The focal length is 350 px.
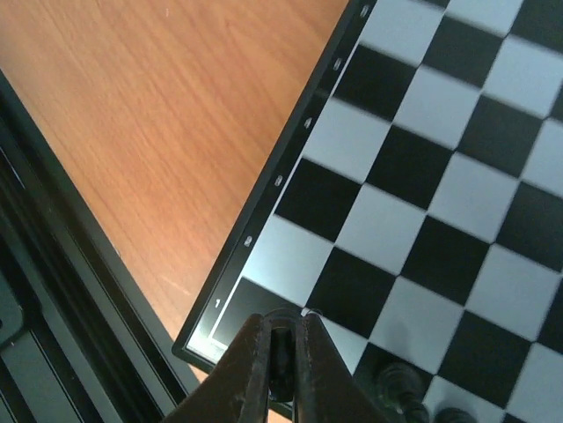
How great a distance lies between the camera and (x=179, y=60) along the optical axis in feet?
0.633

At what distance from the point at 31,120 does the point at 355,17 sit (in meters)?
0.198

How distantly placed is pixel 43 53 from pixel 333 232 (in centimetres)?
19.6

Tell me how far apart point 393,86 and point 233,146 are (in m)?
0.086

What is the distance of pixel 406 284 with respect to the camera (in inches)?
6.06

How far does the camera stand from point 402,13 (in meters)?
0.172

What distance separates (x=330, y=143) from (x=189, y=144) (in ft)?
0.250

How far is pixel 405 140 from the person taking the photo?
0.163 metres

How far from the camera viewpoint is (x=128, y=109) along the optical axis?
0.627 ft

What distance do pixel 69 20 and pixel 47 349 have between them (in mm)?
186

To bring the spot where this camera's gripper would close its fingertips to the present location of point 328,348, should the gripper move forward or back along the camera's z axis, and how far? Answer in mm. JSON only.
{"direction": "back", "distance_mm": 24}

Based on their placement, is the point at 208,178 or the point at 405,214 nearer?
the point at 405,214

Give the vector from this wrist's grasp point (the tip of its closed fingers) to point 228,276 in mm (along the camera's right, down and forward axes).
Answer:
(-26, -4, 65)

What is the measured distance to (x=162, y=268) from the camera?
7.02 inches

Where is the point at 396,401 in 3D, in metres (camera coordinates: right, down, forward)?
(0.044, 0.074, 0.133)

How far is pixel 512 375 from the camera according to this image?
14.6 cm

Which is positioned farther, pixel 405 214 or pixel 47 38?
pixel 47 38

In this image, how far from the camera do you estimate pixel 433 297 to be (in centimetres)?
15.2

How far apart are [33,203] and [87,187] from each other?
0.051m

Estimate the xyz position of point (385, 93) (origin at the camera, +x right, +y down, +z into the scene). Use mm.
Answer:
(50, -57, 166)

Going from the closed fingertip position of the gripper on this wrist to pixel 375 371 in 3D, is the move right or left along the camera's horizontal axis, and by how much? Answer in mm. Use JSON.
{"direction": "right", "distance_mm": 40}

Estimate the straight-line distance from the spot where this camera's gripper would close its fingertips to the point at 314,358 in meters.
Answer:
0.029

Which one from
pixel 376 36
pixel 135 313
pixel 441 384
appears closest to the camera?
pixel 441 384

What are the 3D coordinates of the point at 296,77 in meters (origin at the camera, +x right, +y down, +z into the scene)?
(0.008, -0.073, 0.187)

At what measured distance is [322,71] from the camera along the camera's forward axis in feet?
0.559

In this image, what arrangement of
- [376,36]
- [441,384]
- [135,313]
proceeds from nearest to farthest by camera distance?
[441,384] → [376,36] → [135,313]

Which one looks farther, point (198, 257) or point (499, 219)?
point (198, 257)
